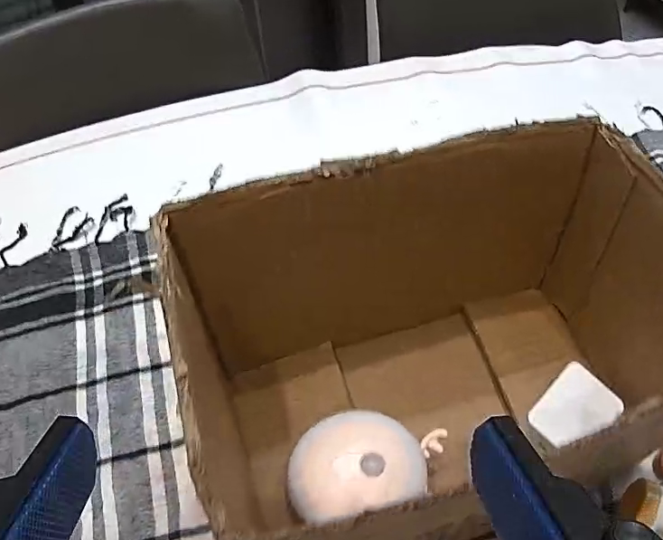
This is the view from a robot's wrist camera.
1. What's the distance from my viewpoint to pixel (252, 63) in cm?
56.0 cm.
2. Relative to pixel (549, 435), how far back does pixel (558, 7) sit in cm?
36.9 cm.
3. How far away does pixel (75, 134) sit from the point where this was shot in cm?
53.9 cm.
